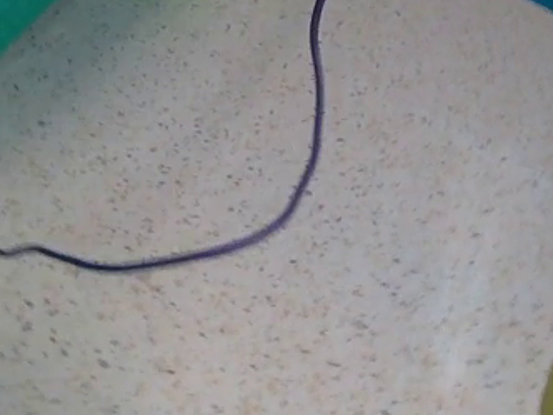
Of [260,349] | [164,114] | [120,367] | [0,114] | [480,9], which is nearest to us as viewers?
[120,367]

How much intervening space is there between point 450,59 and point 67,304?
1.085 feet

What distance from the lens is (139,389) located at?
0.260 m

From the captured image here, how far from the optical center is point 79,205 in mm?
300

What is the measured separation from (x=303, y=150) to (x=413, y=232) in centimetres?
7.5

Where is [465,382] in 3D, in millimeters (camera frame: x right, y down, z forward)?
(87, 80, 313)

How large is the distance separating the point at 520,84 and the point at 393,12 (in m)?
0.107

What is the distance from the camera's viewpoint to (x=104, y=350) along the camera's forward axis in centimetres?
26.4

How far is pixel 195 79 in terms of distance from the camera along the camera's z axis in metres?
0.376

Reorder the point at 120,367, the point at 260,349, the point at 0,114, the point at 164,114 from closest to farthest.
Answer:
the point at 120,367 → the point at 260,349 → the point at 0,114 → the point at 164,114

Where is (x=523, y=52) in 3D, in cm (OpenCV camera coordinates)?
(19.5, -12.3, 51.4)

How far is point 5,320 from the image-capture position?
258 mm

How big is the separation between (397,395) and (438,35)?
11.57 inches

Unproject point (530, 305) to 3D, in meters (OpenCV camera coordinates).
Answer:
(0.133, 0.051, 0.355)

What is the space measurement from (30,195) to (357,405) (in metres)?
0.173

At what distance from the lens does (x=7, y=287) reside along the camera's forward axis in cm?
26.5

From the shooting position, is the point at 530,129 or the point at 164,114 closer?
the point at 164,114

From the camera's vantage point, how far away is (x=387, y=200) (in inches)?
14.47

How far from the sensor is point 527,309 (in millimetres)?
352

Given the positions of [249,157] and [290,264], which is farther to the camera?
[249,157]

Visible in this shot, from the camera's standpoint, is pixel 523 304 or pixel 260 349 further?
pixel 523 304

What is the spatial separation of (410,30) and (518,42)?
0.333ft

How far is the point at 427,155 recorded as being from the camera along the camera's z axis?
1.316 feet
